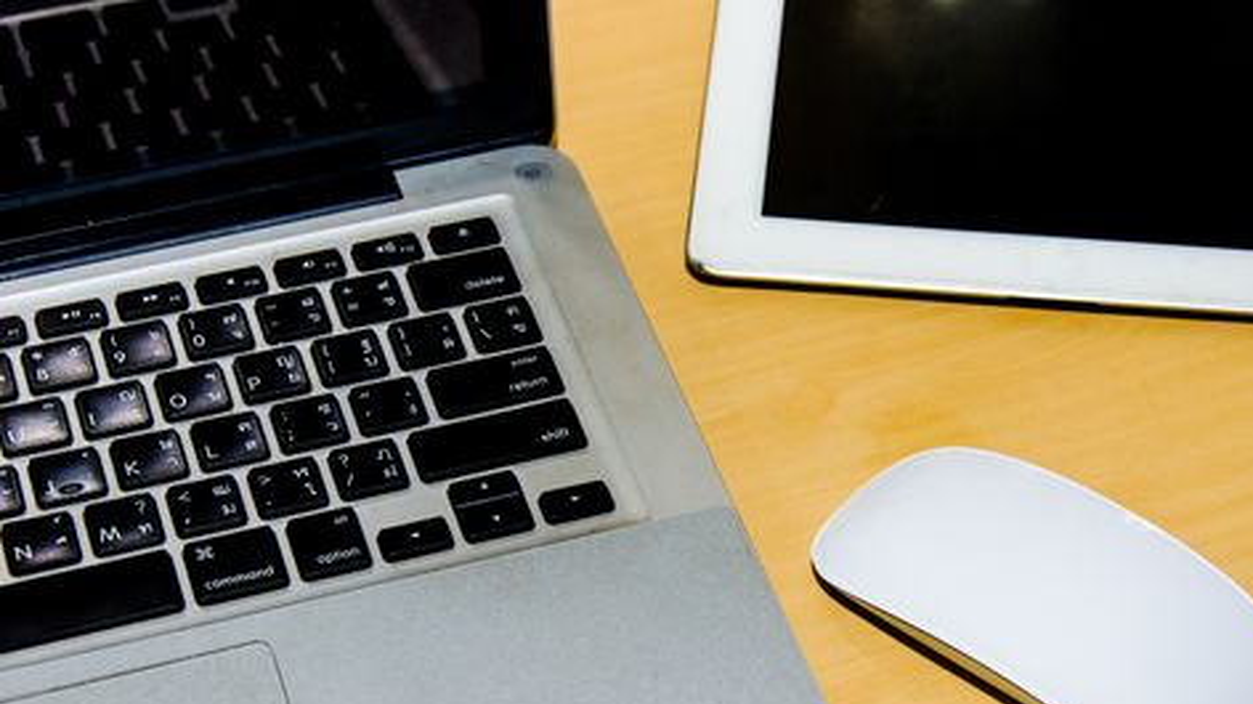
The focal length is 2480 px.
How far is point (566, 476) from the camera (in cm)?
56.1
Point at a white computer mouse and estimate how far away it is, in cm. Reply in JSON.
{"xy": [1063, 609], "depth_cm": 53.4}
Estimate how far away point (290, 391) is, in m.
0.566
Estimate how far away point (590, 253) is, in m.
0.604
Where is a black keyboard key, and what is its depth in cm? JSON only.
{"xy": [497, 442], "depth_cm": 56.1}
